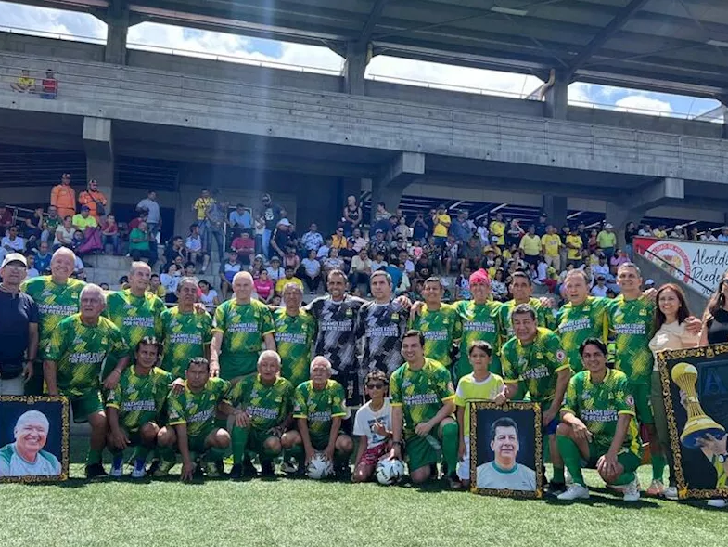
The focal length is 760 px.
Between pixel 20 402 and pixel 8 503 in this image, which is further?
pixel 20 402

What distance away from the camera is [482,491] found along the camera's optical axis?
5771 millimetres

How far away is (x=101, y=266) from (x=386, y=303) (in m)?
9.68

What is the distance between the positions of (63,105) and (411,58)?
10.0 metres

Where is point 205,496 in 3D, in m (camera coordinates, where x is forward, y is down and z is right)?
(5.58, 1.60, -1.14)

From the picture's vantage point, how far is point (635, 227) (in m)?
21.1

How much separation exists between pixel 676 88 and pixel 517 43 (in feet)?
21.2

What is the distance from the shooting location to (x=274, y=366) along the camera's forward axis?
6.99m

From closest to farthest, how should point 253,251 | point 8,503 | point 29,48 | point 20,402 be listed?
point 8,503 → point 20,402 → point 253,251 → point 29,48

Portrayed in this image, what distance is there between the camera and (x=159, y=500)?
17.6 feet

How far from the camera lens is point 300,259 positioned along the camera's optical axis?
53.2ft

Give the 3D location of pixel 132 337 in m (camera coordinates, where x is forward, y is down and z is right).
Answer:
(7.29, 0.60, -2.16)

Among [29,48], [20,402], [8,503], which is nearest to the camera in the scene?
[8,503]

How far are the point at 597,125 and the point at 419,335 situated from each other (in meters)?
17.6

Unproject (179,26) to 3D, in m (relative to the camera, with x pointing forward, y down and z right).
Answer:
(21.59, -6.87, -5.12)

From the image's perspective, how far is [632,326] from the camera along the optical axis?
6.22 meters

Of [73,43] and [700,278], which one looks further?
[73,43]

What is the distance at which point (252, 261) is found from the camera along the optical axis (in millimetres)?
15582

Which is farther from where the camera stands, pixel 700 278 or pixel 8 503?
pixel 700 278

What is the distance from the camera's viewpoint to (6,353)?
259 inches

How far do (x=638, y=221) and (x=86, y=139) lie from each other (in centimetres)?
1640

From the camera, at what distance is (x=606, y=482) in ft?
18.8

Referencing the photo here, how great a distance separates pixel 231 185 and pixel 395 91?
5.63 m
